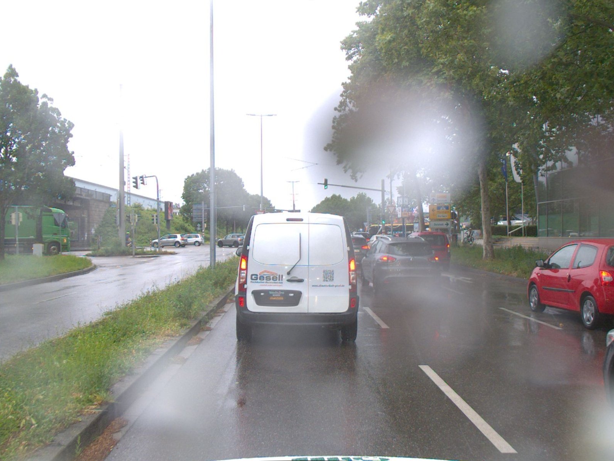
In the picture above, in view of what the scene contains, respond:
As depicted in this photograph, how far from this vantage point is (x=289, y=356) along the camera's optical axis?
816 centimetres

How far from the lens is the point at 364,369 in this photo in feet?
26.6

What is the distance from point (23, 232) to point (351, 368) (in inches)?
1832

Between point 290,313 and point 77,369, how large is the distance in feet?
10.7

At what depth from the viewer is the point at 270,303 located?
27.1 feet

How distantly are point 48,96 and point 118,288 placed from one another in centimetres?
1360

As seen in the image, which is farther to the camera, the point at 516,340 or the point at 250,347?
the point at 516,340

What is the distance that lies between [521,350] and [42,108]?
26280mm

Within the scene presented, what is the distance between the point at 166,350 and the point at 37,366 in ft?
5.03

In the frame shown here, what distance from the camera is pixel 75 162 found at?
29948 millimetres

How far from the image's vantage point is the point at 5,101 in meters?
30.0

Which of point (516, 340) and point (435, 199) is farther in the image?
point (435, 199)

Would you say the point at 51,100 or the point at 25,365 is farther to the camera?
the point at 51,100

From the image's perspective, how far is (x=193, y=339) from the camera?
336 inches

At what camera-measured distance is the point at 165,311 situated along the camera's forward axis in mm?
9359

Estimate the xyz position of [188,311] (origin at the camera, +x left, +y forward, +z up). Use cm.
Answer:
(187, 979, -122)

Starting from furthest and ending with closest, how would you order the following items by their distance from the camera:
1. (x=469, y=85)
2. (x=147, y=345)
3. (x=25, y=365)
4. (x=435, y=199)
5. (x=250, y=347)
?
(x=435, y=199) > (x=469, y=85) > (x=250, y=347) > (x=147, y=345) > (x=25, y=365)

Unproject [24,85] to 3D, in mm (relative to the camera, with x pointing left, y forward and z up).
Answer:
(13495, 29603, 6580)

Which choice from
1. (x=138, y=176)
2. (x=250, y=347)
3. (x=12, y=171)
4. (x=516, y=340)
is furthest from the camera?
(x=138, y=176)

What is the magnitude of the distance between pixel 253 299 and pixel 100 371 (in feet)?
10.4

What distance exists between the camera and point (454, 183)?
45968mm

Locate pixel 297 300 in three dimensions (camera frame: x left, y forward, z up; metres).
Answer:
(0.12, 8.24, -0.89)

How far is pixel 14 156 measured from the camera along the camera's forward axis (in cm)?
3292
